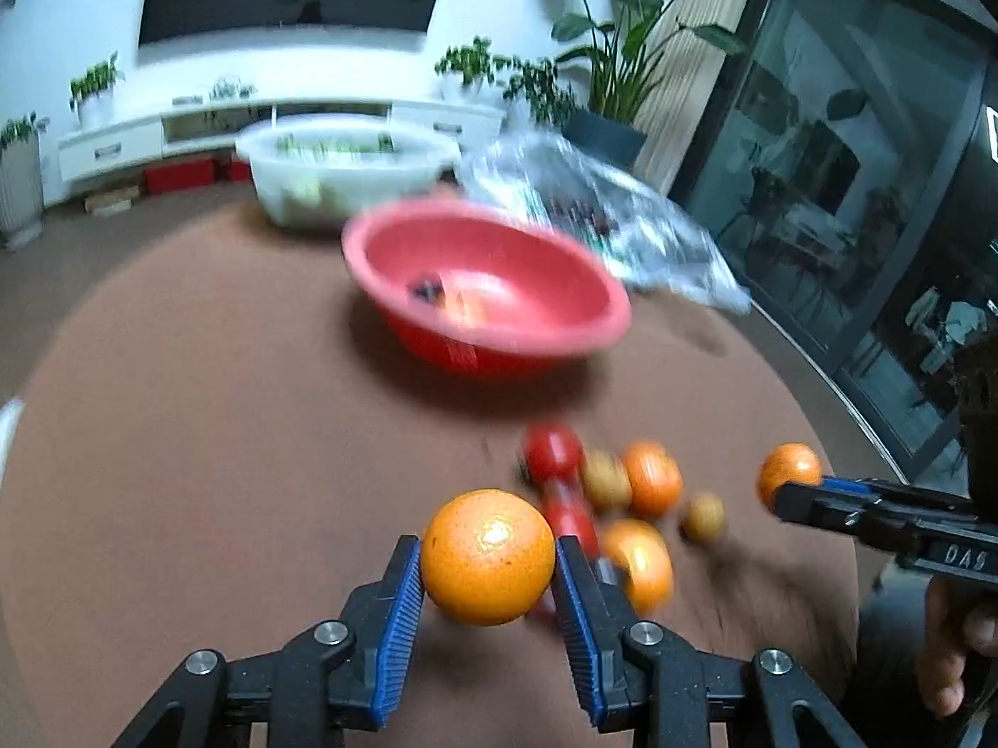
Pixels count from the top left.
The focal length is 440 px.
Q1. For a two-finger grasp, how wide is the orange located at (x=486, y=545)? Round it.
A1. approx. 0.03 m

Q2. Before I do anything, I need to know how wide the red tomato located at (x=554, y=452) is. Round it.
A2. approx. 0.03 m

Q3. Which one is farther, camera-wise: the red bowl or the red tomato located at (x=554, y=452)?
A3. the red bowl

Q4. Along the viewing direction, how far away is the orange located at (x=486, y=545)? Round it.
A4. approx. 0.10 m

